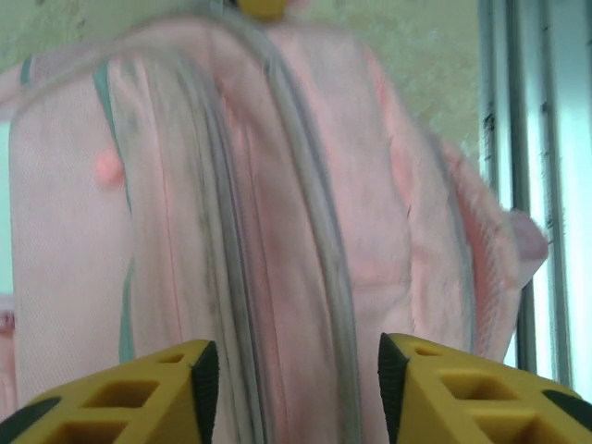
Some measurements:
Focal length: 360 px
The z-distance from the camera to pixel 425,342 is 8 cm.
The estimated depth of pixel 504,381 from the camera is 7 cm.
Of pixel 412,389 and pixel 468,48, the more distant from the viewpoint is pixel 468,48.
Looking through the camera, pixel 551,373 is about 22 cm away.
